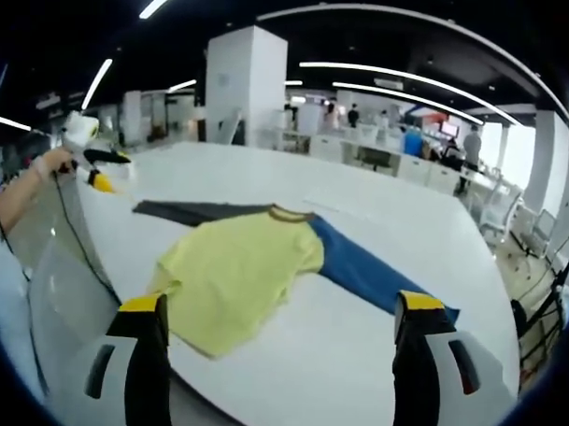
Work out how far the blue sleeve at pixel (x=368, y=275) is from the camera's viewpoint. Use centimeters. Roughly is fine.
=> 36 centimeters
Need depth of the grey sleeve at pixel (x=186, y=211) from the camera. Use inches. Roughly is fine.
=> 21 inches
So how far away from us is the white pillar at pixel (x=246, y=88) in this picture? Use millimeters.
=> 2549 millimeters
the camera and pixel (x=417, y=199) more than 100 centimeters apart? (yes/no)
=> no
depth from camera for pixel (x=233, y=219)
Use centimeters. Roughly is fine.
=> 52 centimeters
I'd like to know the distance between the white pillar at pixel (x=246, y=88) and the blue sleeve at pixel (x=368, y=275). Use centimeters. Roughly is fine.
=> 307 centimeters
